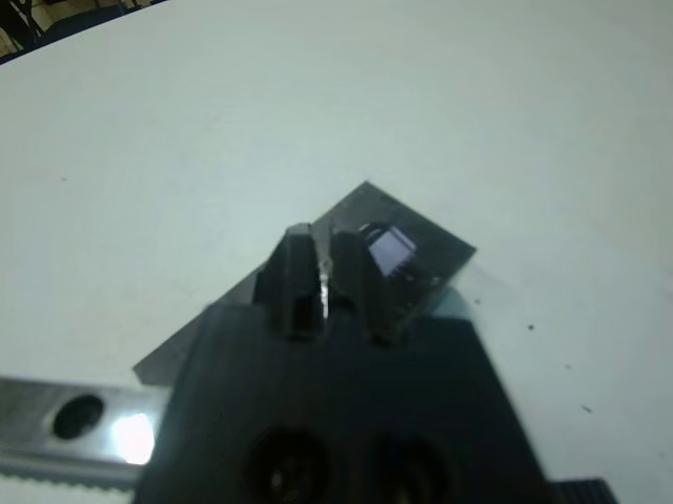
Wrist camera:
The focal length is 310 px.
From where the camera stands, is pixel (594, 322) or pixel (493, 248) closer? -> pixel (594, 322)
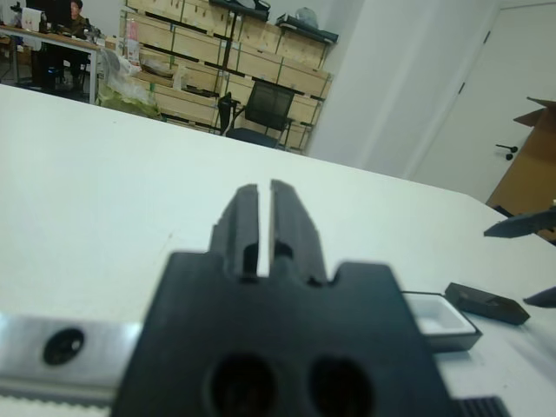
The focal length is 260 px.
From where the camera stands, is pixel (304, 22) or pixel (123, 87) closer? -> pixel (123, 87)
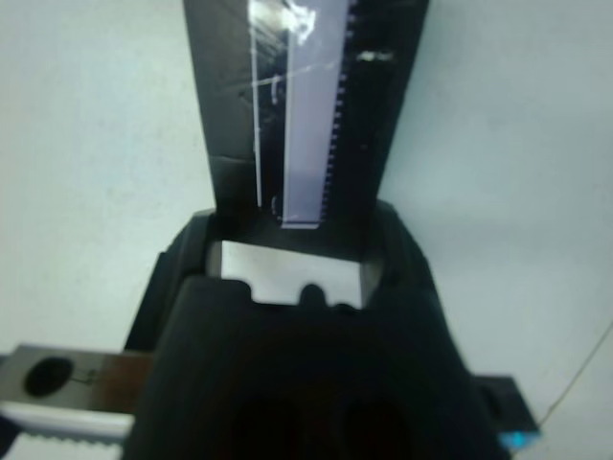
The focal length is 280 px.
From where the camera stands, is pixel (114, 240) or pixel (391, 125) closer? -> pixel (391, 125)
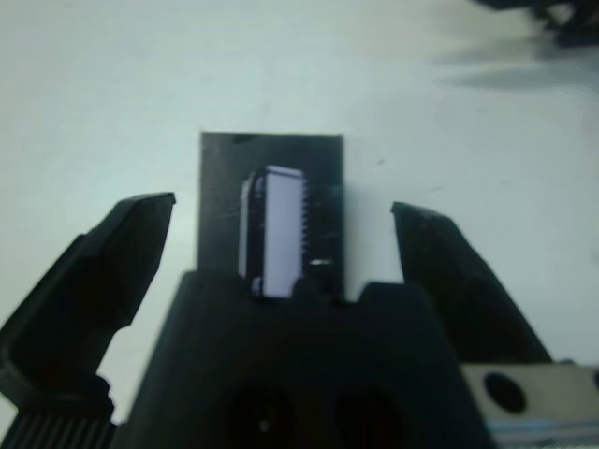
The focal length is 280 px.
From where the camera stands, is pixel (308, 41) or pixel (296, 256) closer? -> pixel (296, 256)
